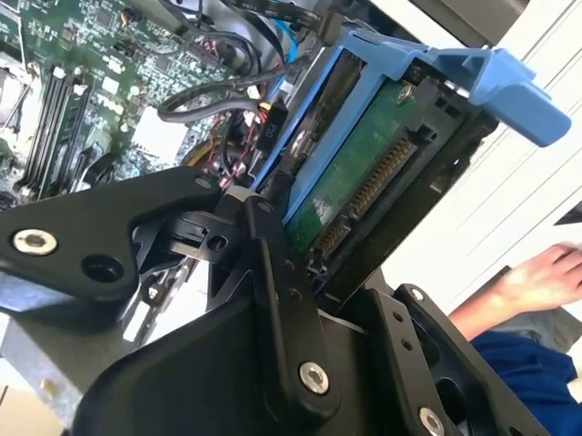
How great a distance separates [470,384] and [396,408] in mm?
33

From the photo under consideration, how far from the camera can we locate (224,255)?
10.9 cm

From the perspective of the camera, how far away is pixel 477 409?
0.09 meters

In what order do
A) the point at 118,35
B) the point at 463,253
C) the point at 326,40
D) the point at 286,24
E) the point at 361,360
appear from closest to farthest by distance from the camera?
the point at 361,360 → the point at 326,40 → the point at 286,24 → the point at 118,35 → the point at 463,253

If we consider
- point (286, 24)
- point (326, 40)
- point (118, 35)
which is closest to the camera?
point (326, 40)

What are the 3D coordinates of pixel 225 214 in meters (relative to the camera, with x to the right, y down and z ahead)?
(-0.020, -0.001, 0.110)

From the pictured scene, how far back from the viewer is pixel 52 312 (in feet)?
0.21

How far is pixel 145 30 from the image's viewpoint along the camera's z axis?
323mm

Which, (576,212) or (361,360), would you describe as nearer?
(361,360)

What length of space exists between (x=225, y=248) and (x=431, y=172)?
61 mm

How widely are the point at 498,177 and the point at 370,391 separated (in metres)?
0.40

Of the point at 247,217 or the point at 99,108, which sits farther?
the point at 99,108

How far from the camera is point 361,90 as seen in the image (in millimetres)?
115

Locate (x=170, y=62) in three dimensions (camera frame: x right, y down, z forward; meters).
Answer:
(-0.111, -0.145, 0.335)

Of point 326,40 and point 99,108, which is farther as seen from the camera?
point 99,108

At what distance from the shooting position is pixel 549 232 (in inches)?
19.90

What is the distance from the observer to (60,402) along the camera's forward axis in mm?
60

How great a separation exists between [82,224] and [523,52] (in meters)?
0.41

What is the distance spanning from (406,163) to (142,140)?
0.34 metres

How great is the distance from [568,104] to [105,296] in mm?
452

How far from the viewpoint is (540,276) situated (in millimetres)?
556

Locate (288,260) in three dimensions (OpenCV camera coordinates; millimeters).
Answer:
(0, 11, 94)

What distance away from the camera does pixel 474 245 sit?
1.487ft
